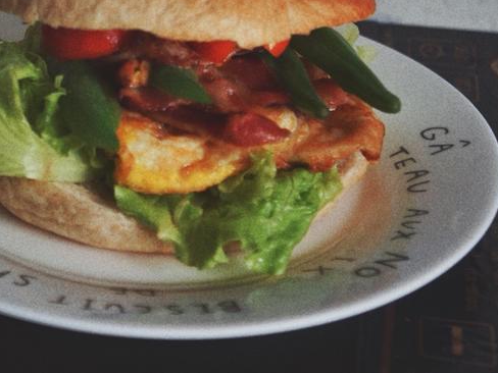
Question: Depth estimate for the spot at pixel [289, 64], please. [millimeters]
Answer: I'd estimate 499 mm.

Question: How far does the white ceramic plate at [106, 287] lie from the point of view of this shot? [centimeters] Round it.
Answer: Maybe 47 cm.

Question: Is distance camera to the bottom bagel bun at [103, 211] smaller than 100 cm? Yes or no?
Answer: yes

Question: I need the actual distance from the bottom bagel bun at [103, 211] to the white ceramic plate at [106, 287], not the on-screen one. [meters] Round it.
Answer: It comes to 0.02 m.

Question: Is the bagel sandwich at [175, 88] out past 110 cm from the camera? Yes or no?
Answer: no

